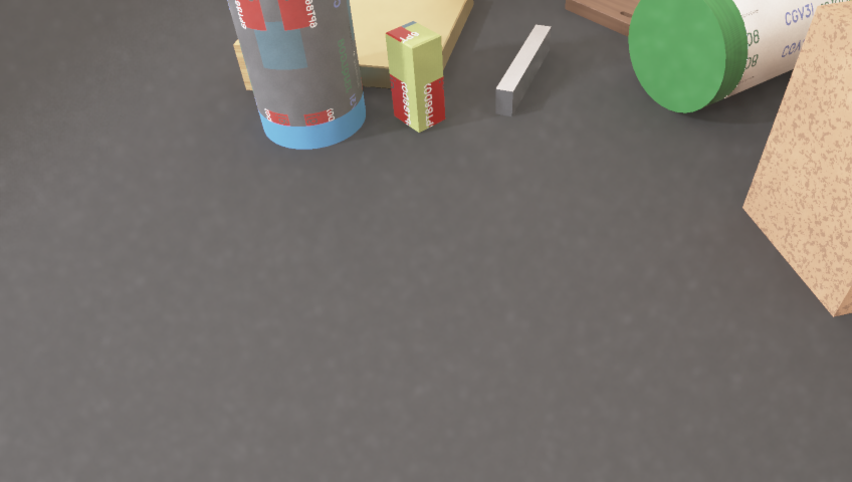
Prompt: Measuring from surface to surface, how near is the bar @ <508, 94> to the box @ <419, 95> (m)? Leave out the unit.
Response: 0.029

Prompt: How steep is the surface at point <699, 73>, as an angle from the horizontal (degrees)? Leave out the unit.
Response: 90

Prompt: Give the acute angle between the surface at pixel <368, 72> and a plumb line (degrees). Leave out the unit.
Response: 0

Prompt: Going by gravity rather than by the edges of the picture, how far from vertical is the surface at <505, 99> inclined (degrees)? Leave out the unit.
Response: 0

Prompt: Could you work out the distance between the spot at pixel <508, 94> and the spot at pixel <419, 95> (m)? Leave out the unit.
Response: 0.051

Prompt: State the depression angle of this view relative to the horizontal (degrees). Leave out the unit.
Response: 45

